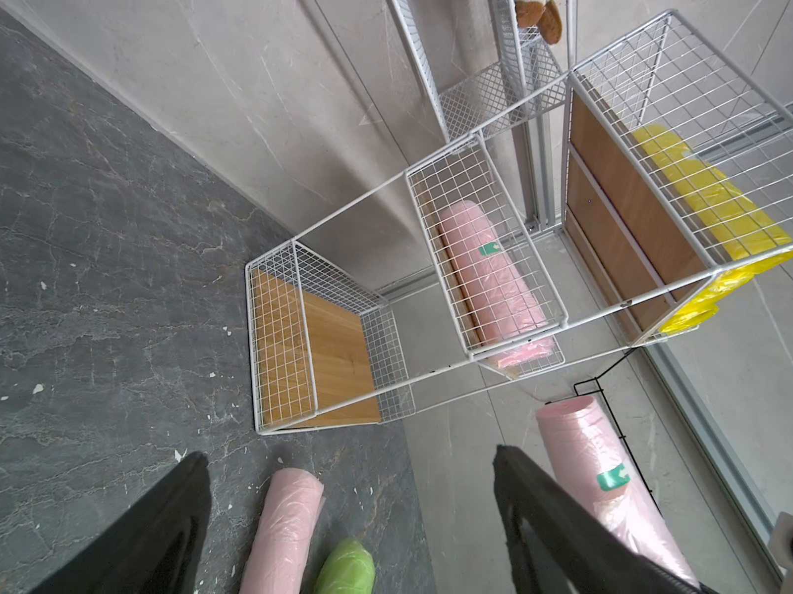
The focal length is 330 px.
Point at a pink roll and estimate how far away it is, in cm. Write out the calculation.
Pixel: (294, 498)
Opposite edges: (257, 528), (309, 541)
Size in pixels = √((309 - 257)² + (541 - 528)²) = 54 px
Real size ≈ 4.9 cm
Depth = focal length · real size / size in pixels = 330 · 4.9 / 54 = 29.9 cm
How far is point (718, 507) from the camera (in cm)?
48.8
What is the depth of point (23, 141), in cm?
26.4
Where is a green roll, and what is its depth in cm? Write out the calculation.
Pixel: (340, 570)
Opposite edges: (322, 566), (373, 566)
Size in pixels = 373 - 322 = 51 px
Real size ≈ 5.6 cm
Depth = focal length · real size / size in pixels = 330 · 5.6 / 51 = 36.2 cm
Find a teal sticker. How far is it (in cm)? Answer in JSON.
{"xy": [611, 479], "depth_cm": 20.3}
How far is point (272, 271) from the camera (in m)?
0.48
